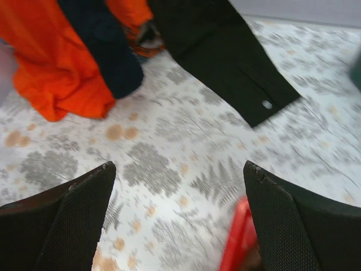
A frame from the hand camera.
Along the approach direction, how far is the dark navy sock @ (108, 50) past the fingertips? Measure in centimeters. The dark navy sock @ (108, 50): 22 centimetres.
What is the lateral distance, with direction, from the gripper tips to the dark navy sock @ (108, 50)? Measure in centimeters. Looks like 11 centimetres left.
